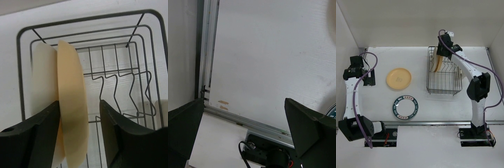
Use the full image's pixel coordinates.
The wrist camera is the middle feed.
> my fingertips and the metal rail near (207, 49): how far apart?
26.9 cm from the fingertips.
